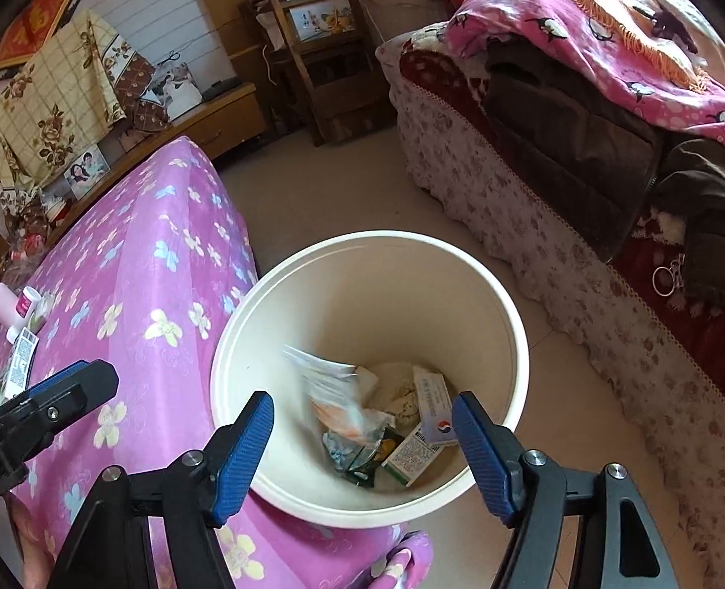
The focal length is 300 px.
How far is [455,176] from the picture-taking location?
0.641 metres

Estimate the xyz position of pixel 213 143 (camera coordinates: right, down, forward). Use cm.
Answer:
(-69.3, -72.9, 118.6)

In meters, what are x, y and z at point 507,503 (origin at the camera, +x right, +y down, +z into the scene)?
(0.037, 0.051, 0.056)

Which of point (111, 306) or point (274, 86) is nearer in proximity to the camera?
point (111, 306)

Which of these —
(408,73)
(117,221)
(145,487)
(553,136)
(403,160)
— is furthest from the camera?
(403,160)

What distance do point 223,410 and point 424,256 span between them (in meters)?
0.231

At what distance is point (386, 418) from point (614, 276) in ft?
1.246

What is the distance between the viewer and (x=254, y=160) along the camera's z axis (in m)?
1.406

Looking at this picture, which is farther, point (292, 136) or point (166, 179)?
point (292, 136)

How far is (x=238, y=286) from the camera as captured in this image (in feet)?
1.457

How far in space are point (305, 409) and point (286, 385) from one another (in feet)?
0.187

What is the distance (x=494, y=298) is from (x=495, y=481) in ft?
0.631

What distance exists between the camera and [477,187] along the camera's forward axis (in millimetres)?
572

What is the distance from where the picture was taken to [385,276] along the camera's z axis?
33.4 cm

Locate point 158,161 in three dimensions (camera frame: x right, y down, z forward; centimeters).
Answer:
(-43.0, -29.4, 49.7)

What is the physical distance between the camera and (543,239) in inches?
17.30

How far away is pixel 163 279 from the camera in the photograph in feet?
0.750

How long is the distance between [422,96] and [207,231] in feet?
1.689

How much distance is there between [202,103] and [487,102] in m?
1.487

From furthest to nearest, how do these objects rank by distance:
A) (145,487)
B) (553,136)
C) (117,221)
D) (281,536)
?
1. (117,221)
2. (553,136)
3. (281,536)
4. (145,487)

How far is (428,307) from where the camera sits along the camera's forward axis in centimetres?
34.3

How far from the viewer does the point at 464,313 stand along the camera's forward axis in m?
0.299

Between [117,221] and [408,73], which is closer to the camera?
[117,221]
